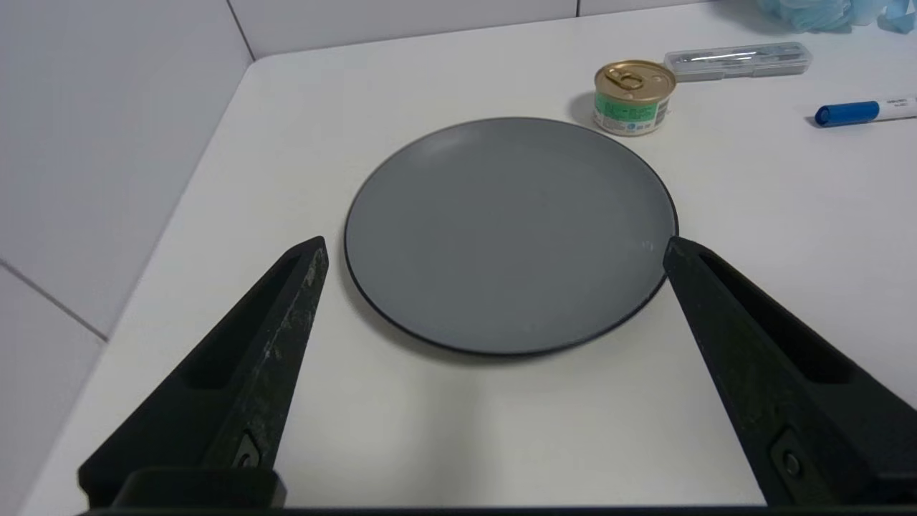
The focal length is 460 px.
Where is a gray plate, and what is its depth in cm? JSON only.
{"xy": [511, 233], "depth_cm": 32.7}
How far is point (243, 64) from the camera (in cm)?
55.3
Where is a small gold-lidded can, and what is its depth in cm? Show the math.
Location: (634, 97)
Opposite edges: (594, 98), (669, 98)
Span in the image = 669 - 594 = 75 px
Actual span ≈ 5.7 cm
Depth = focal length * actual span / span in the image = 460 * 5.7 / 75 = 35.0 cm
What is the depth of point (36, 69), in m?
0.28
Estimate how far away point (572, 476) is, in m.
0.23
